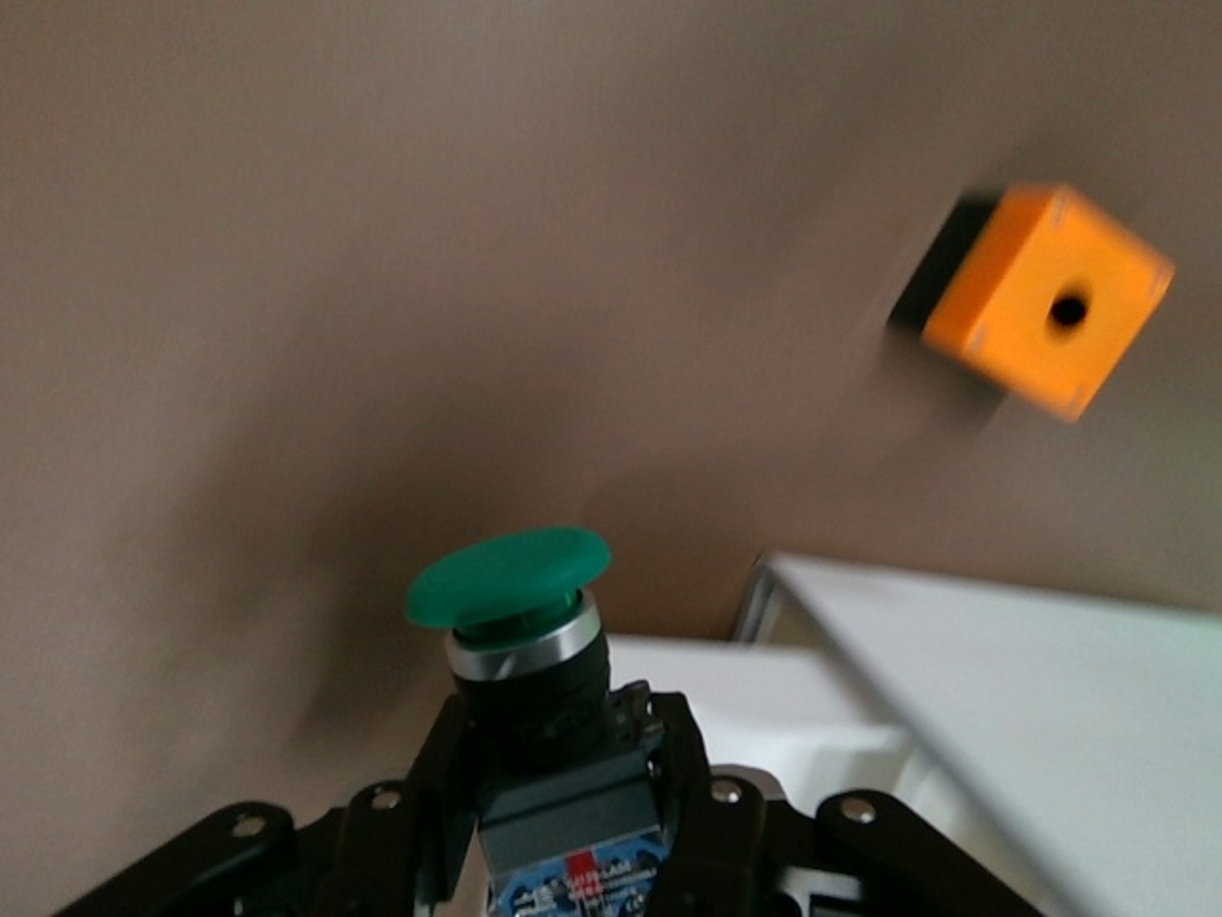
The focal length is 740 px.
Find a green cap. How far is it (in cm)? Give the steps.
Location: (506, 587)
Opposite edges: (408, 610), (606, 567)
Size in pixels = sqrt((606 - 408)^2 + (610 - 567)^2) = 203 px
Actual size ≈ 3.7 cm
Depth = focal length * actual size / size in pixels = 740 * 3.7 / 203 = 13.5 cm
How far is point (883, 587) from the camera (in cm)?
40.1
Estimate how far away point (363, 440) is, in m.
0.343
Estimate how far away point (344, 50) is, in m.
0.288
